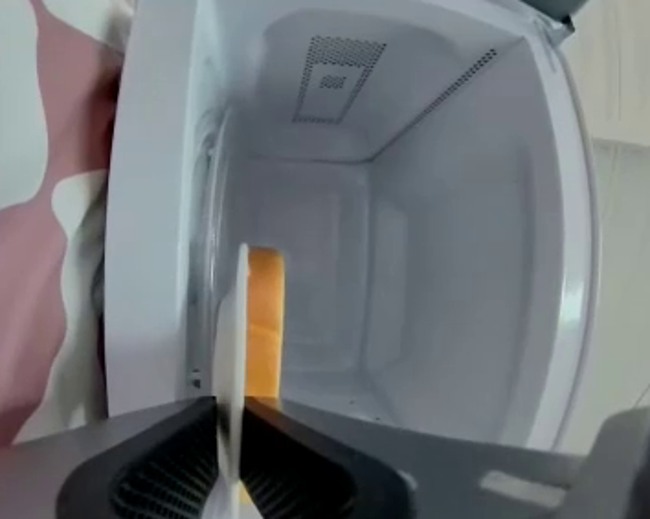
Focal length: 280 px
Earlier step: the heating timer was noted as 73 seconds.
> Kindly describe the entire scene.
A gripper with dark, ridged fingers holds a thin white item, seen edge-on, with an orange piece beside it, before an open compartment with pale walls and groups of small perforations. A fabric with a pink, white and grey pattern lies to the left of the compartment. A pale, plain surface is visible to the right.
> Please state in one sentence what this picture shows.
The picture shows a robotic or hand-held gripper holding a thin white object, with an orange item against it, in front of the open, empty white interior of a box-shaped appliance.
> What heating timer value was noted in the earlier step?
73 seconds.
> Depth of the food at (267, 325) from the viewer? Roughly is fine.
12 cm
